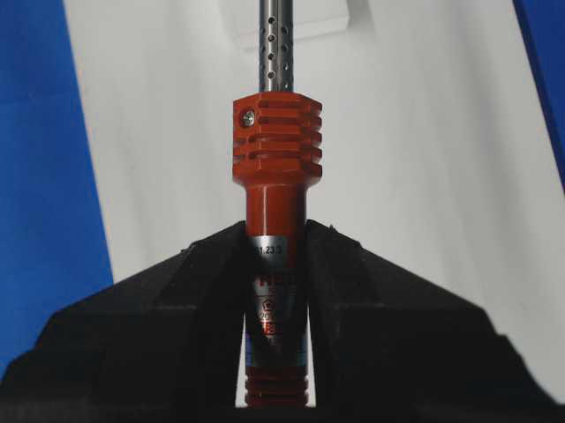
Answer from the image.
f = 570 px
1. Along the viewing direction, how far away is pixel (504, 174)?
approx. 277mm
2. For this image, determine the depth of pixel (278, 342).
approx. 144mm
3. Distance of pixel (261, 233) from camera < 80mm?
no
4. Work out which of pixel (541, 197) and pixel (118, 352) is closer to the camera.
pixel (118, 352)
